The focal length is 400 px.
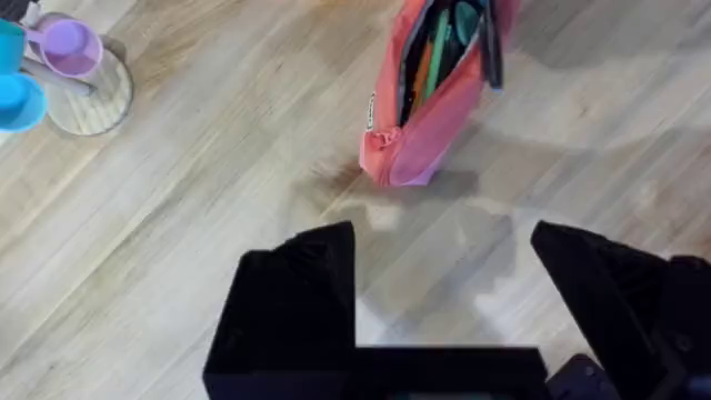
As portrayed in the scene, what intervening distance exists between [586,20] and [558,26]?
2.8 cm

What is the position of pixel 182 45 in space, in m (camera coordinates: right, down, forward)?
(-0.190, -0.178, 0.452)

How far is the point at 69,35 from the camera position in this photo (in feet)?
1.31

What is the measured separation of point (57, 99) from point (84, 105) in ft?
0.11

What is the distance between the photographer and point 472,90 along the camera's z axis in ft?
1.15

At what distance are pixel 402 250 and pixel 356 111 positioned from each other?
0.516 feet

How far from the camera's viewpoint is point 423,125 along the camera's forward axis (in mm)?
343

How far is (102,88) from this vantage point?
448mm

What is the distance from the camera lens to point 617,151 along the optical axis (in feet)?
1.37

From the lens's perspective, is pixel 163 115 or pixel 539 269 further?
pixel 163 115

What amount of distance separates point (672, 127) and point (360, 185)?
32.4cm

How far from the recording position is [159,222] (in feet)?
1.48

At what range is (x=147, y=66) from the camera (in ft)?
1.49

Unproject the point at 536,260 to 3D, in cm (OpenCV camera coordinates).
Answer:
(19.1, 5.9, 42.1)

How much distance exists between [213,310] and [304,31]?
0.32 metres

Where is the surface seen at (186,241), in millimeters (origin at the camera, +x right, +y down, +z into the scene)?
(-184, 42, 448)

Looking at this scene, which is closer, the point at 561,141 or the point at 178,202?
the point at 561,141

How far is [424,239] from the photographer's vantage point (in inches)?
16.89

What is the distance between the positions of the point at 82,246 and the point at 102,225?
0.03 m

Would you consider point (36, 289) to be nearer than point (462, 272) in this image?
No

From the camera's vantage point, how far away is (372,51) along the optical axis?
0.44 m
